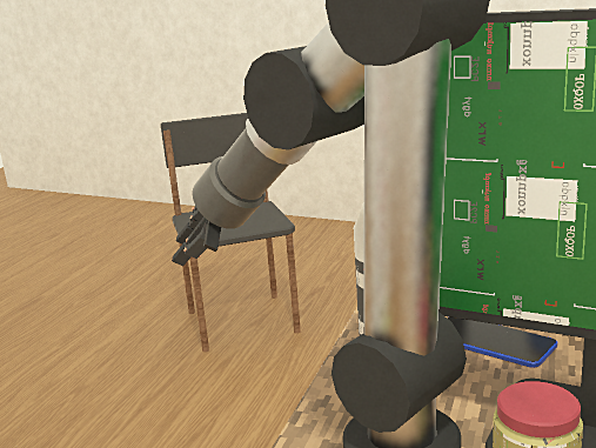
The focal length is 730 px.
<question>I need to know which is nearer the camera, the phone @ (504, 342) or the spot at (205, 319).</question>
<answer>the phone @ (504, 342)</answer>
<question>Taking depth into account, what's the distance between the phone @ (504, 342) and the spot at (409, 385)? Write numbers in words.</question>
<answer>three hundred forty-nine millimetres</answer>
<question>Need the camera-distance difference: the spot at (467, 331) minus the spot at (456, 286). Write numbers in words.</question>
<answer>two hundred fifteen millimetres</answer>
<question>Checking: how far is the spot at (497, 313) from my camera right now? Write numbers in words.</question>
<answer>seven hundred sixty-three millimetres</answer>
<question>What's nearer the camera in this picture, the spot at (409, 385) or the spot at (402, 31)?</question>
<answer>the spot at (402, 31)</answer>
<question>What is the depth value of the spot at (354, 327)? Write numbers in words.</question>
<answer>one thousand forty-seven millimetres</answer>
